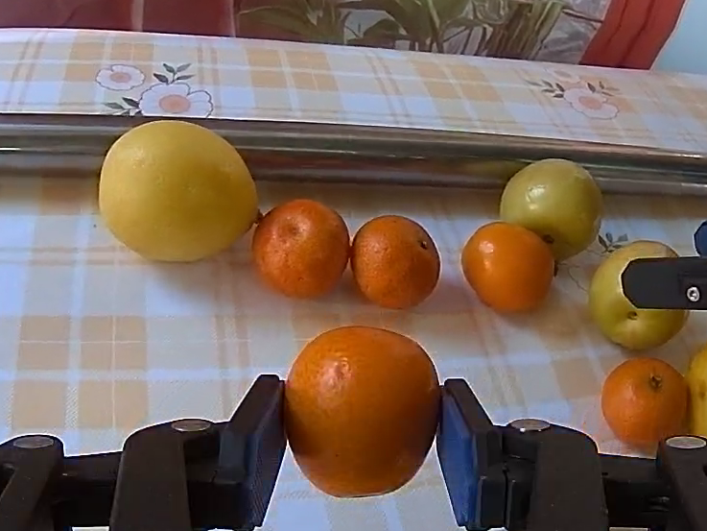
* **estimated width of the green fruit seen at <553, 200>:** 4.6 centimeters
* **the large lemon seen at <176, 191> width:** 6.0 centimeters
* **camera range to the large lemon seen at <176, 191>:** 25.8 centimeters
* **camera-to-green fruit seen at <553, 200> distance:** 30.7 centimeters
